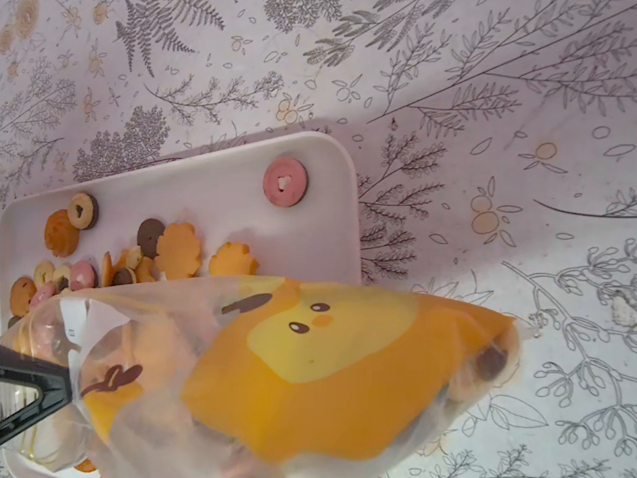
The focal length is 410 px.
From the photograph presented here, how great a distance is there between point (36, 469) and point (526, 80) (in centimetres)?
50.5

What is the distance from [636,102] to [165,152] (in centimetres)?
29.1

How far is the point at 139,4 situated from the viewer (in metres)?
0.353

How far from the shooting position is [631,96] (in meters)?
0.236

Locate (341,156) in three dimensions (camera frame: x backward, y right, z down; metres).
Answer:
(-0.276, 0.012, -0.048)

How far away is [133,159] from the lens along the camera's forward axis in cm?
34.3

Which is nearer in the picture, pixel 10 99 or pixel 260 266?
pixel 260 266

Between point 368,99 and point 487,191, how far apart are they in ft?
0.289

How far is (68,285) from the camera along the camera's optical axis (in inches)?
13.88

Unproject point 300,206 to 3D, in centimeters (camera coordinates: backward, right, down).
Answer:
(-28.4, -1.5, -1.9)

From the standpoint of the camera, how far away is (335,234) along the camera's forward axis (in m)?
0.275

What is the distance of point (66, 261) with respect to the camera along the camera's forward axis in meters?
0.362

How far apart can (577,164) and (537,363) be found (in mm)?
96

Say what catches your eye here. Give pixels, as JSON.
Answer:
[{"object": "ziploc bag", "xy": [303, 383]}]

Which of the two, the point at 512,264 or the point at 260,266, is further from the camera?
the point at 260,266

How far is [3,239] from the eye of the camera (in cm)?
39.5

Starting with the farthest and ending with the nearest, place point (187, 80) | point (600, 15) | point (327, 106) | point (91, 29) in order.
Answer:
1. point (91, 29)
2. point (187, 80)
3. point (327, 106)
4. point (600, 15)

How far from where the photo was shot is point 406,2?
0.905ft
